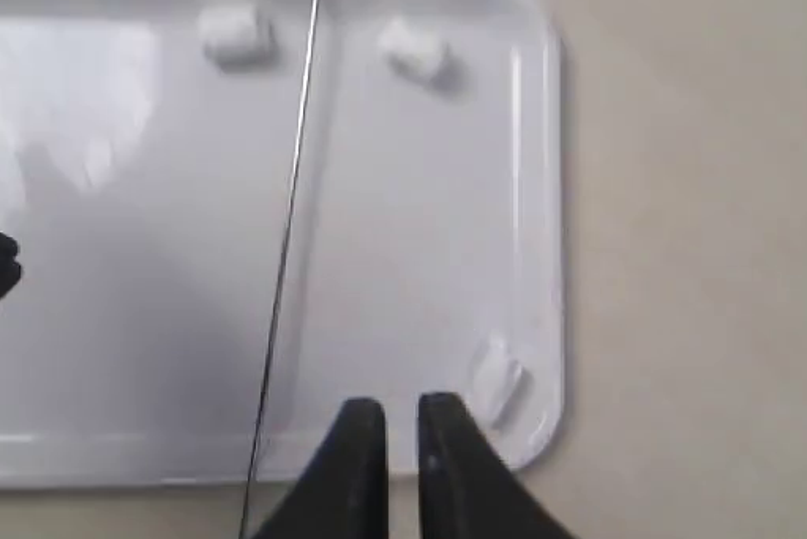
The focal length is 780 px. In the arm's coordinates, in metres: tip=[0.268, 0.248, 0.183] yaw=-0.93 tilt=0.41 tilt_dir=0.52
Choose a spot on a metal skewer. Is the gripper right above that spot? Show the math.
Metal skewer: at (300, 124)
Going straight down, the gripper lands at: (364, 350)
Error right in the picture ≈ -0.029 m
Error up in the picture ≈ 0.094 m
Picture right, in the arm's axes = (cos(yaw), sin(yaw)) = (cos(-0.93), sin(-0.93)) = (0.598, -0.802)
Picture up, in the arm's axes = (-sin(yaw), cos(yaw)) = (0.802, 0.598)
Move = error right × picture right + error up × picture up = -0.029 × (0.598, -0.802) + 0.094 × (0.802, 0.598) = (0.058, 0.079) m
Target = tip + move = (0.268, 0.248) + (0.058, 0.079) = (0.326, 0.327) m
Length of the move = √(0.058² + 0.079²) = 0.098 m
Lined up (within 0.02 m)? 0.098 ≥ 0.02, so no
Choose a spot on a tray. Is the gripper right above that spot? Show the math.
Tray: at (67, 113)
Going straight down, the gripper lands at: (364, 350)
Error right in the picture ≈ -0.123 m
Error up in the picture ≈ 0.096 m
Picture right, in the arm's axes = (cos(yaw), sin(yaw)) = (cos(-0.93), sin(-0.93)) = (0.598, -0.802)
Picture up, in the arm's axes = (-sin(yaw), cos(yaw)) = (0.802, 0.598)
Move = error right × picture right + error up × picture up = -0.123 × (0.598, -0.802) + 0.096 × (0.802, 0.598) = (0.003, 0.156) m
Target = tip + move = (0.268, 0.248) + (0.003, 0.156) = (0.271, 0.404) m
Length of the move = √(0.003² + 0.156²) = 0.156 m
Lined up (within 0.02 m)? 0.156 ≥ 0.02, so no
